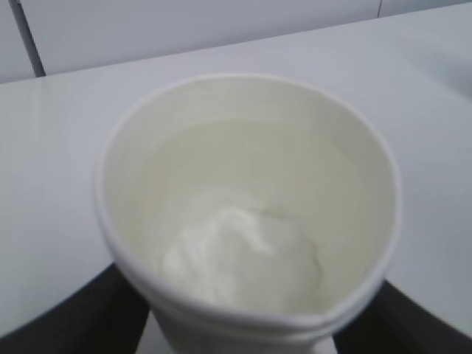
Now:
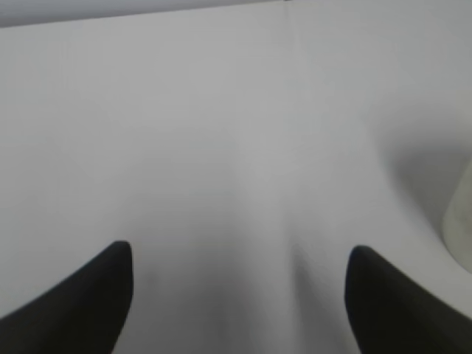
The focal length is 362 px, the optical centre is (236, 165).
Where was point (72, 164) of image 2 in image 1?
out of view
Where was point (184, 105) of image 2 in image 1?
out of view
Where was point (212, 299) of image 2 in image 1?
out of view
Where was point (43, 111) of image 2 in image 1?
out of view
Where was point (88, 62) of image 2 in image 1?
out of view
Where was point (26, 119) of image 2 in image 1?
out of view
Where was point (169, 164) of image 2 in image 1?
out of view
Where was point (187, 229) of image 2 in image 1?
out of view
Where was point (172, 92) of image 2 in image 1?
out of view
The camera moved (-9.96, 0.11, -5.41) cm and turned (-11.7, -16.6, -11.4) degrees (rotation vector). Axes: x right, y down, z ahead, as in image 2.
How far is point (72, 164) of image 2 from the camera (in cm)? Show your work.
Match in image 1: out of view, so can't triangulate
Estimated depth ~ 25.1 cm
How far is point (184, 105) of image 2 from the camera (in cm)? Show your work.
Match in image 1: out of view, so can't triangulate
Estimated depth ~ 28.5 cm
